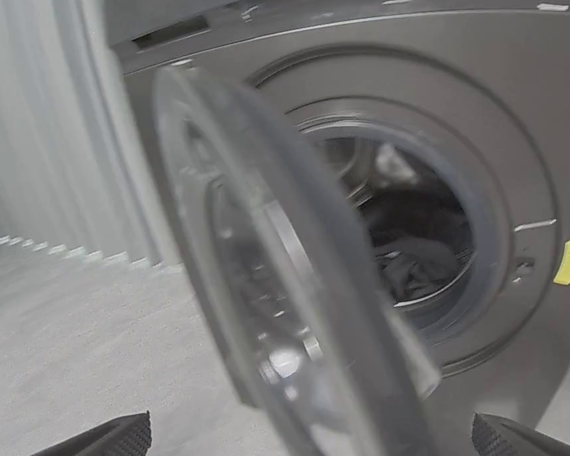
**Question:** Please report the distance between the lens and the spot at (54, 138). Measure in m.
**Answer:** 1.300 m.

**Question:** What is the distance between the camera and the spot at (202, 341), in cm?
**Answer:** 97.5 cm.

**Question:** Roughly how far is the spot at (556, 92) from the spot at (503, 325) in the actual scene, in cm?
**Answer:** 27.1 cm.

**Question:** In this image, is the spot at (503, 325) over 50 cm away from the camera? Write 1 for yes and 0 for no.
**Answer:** 0

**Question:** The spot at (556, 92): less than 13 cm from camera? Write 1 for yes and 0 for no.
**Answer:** 0

